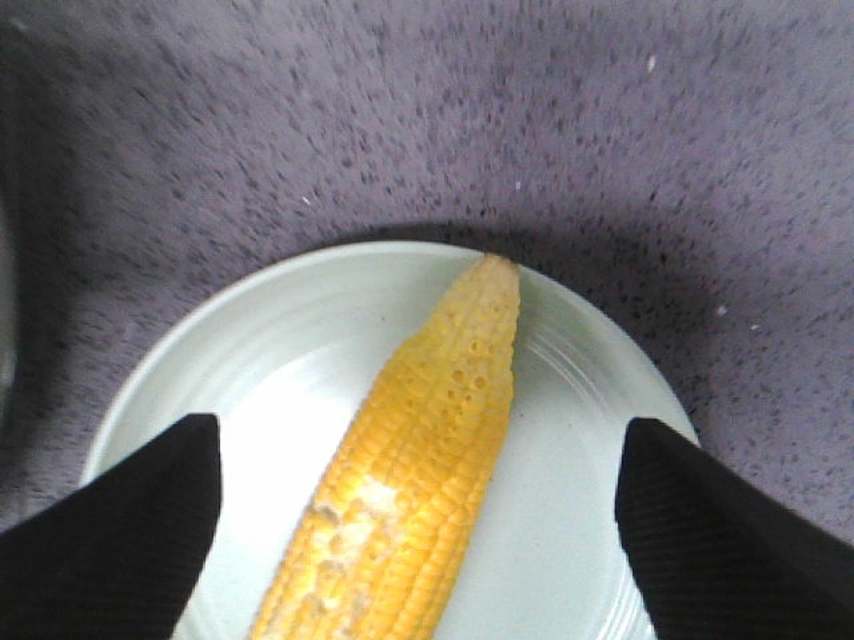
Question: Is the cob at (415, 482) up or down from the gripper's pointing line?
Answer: down

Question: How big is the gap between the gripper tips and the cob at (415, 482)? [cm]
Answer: ~4.6 centimeters

